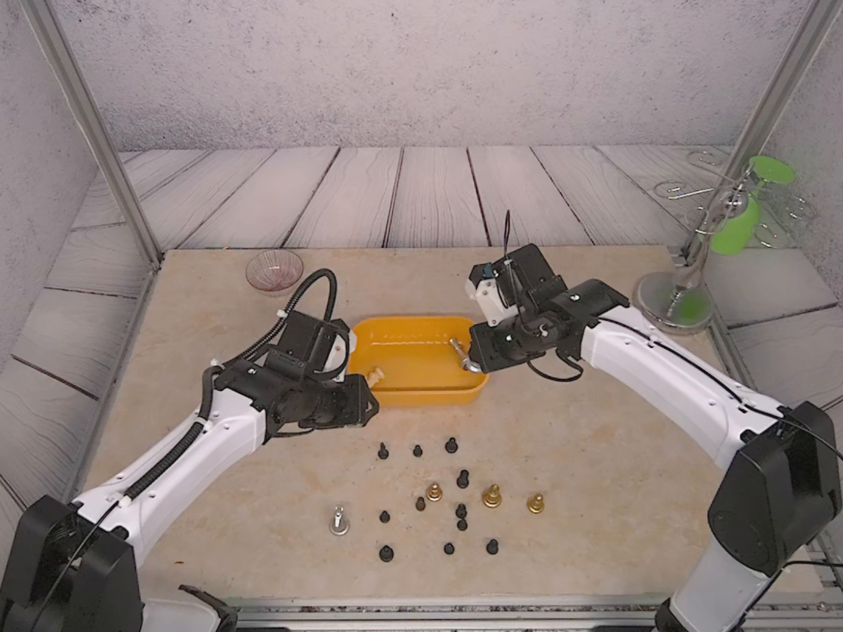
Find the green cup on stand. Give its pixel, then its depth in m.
(730, 238), 1.014 m
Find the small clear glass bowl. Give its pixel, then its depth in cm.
(273, 272), 118.3 cm
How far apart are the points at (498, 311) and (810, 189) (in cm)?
59.0
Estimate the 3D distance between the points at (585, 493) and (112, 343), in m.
0.904
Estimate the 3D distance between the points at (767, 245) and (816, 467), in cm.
49.0
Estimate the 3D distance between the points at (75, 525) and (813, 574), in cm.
95.9
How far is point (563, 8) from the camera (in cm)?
89.2
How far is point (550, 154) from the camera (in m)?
1.098
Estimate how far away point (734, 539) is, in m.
0.493
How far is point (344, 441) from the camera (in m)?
0.954
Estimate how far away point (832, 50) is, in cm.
87.4
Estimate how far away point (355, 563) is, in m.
0.832
